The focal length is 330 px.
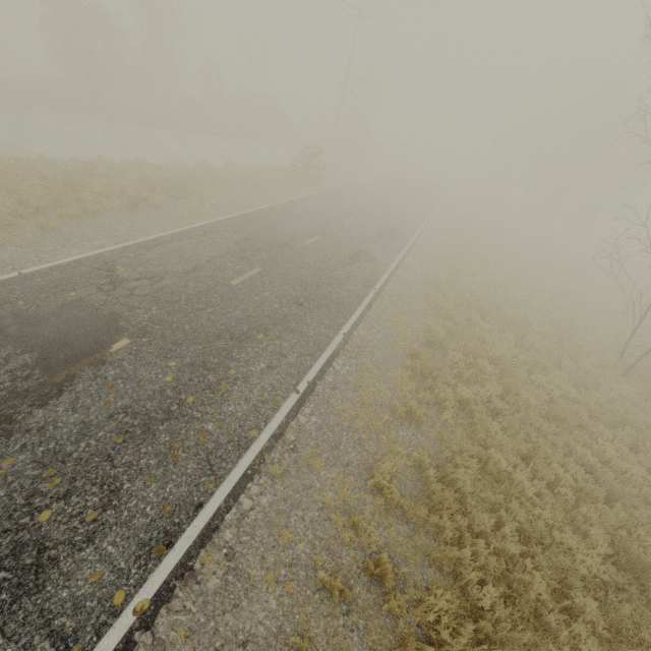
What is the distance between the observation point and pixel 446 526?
5762 millimetres

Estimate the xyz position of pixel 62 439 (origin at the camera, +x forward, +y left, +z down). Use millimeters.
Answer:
(5043, 4074, 1773)

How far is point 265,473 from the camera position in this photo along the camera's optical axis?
579 centimetres

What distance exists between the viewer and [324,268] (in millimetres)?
12648

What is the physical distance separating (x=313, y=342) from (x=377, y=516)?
4.45 m

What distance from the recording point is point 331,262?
43.3ft

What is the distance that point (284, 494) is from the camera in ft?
18.4

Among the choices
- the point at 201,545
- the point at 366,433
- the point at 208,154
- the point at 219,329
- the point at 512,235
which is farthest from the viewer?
the point at 512,235

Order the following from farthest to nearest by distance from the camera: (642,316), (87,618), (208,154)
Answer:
(208,154) → (642,316) → (87,618)

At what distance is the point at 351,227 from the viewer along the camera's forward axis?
57.8 feet

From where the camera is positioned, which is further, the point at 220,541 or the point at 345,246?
the point at 345,246

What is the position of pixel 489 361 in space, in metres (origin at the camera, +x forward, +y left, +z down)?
(11.12, -5.61, 1.23)

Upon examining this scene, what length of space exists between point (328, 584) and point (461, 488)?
10.7ft

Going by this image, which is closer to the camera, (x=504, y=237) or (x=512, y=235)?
(x=504, y=237)

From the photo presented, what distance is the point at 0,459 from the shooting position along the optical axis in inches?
181

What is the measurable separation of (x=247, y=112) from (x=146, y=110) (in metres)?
11.1

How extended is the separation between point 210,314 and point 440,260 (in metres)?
14.0

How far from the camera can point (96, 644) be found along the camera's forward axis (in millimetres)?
3584

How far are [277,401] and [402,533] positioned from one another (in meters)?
3.36

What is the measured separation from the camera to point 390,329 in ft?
35.9

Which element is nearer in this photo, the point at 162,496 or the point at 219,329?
the point at 162,496

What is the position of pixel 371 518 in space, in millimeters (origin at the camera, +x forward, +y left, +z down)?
(5715, -813, 3384)
